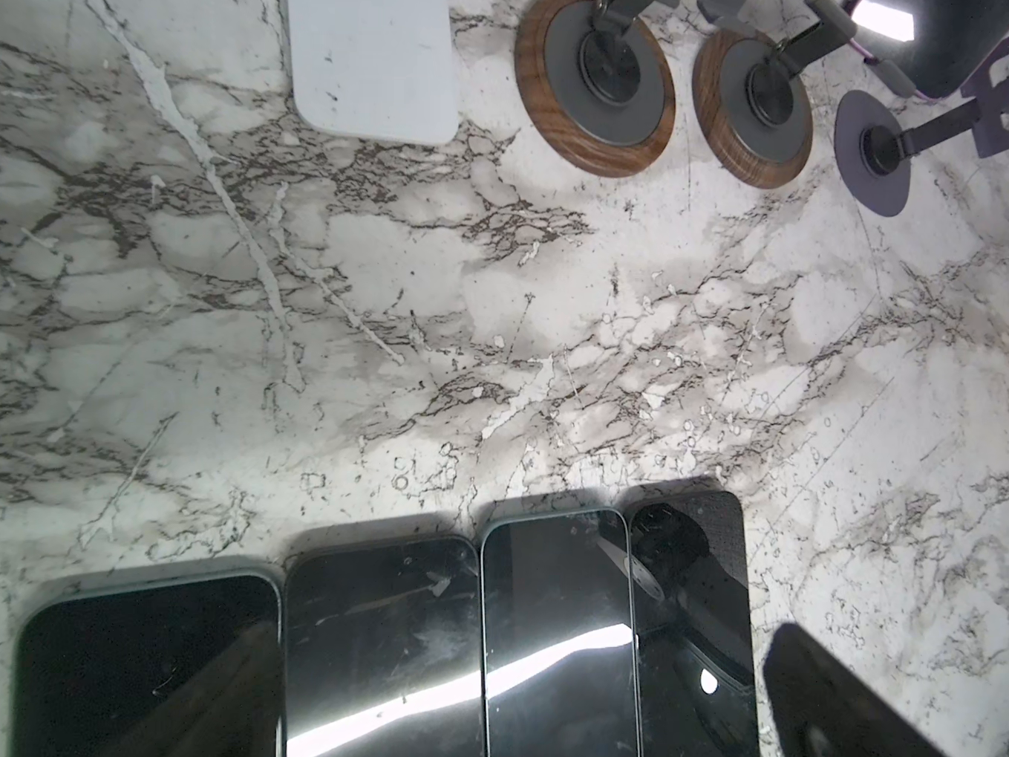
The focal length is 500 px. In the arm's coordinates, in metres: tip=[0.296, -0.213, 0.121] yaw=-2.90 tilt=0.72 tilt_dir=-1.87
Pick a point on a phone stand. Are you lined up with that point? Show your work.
Phone stand: at (752, 110)
Spot straight below the gripper: (401, 548)
Error right in the picture: about 0.195 m
Error up in the picture: about 0.216 m
Picture right, in the arm's axes = (cos(yaw), sin(yaw)) = (cos(-2.90), sin(-2.90)) = (-0.971, -0.239)
Picture up, in the arm's axes = (-sin(yaw), cos(yaw)) = (0.239, -0.971)
Move = error right * picture right + error up * picture up = 0.195 * (-0.971, -0.239) + 0.216 * (0.239, -0.971) = (-0.138, -0.256) m
New position = tip + move = (0.296, -0.213) + (-0.138, -0.256) = (0.158, -0.469) m
Length of the move = sqrt((-0.138)^2 + (-0.256)^2) = 0.291 m
Lined up (within 0.02 m)? 0.291 >= 0.02, so no
